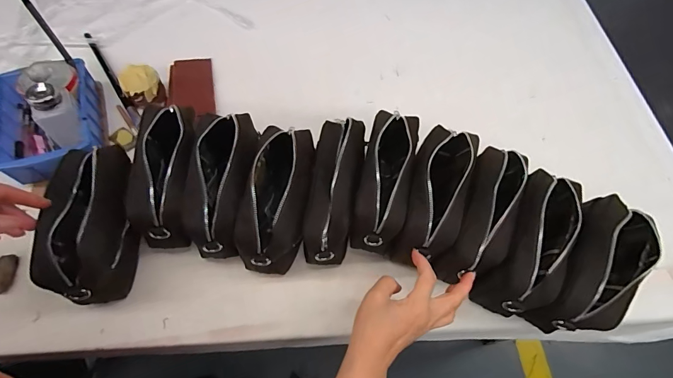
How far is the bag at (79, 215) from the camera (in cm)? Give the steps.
Edge pixels: (107, 145), (82, 305)
Physical span ≈ 20.8 cm
Span in pixels = sqrt((107 - 82)^2 + (305 - 145)^2) = 162 px
Focal length ≈ 350 px
Depth = focal length * physical span / span in pixels = 350 * 20.8 / 162 = 44.9 cm
